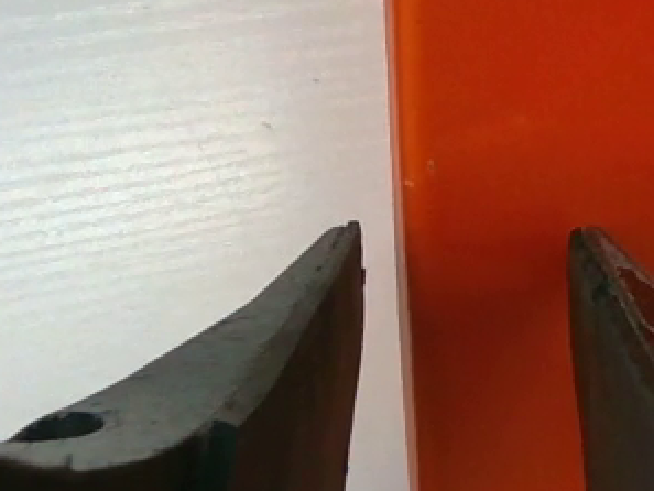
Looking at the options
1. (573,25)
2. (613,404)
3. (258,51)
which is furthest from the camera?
(258,51)

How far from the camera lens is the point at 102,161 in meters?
0.215

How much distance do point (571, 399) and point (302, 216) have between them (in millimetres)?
82

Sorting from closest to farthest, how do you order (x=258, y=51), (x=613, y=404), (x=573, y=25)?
(x=613, y=404) < (x=573, y=25) < (x=258, y=51)

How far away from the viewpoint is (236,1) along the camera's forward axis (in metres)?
0.203

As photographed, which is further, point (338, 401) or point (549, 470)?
point (549, 470)

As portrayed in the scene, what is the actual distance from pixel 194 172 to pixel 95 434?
14.2 cm

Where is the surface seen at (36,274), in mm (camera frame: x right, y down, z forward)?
(-62, 5, 222)

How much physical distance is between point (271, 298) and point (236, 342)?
1.5cm

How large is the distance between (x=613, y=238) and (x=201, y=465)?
0.098m

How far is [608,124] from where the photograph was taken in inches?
5.61

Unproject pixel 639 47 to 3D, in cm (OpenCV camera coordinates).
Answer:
(4.8, -3.0, 13.9)

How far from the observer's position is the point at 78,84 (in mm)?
210

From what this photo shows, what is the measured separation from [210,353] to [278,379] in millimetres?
11

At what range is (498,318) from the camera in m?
0.152

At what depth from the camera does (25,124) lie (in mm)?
213

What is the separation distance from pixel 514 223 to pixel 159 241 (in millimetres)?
96

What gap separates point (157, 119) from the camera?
8.32 inches

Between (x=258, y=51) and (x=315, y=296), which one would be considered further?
(x=258, y=51)

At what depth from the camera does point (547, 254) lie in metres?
0.149

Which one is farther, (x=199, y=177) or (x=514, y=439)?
(x=199, y=177)

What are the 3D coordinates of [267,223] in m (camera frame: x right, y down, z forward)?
(-0.012, -0.005, 0.216)

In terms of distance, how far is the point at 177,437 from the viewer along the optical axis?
0.235 ft
